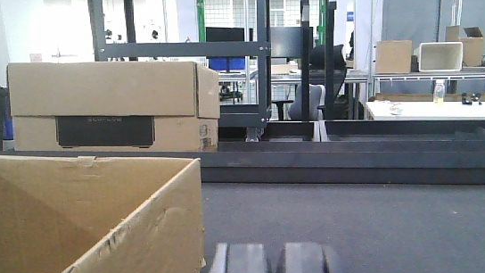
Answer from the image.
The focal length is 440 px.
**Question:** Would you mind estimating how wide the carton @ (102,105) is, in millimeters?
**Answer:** 223 millimeters

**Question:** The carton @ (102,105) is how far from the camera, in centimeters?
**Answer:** Approximately 112 centimeters.

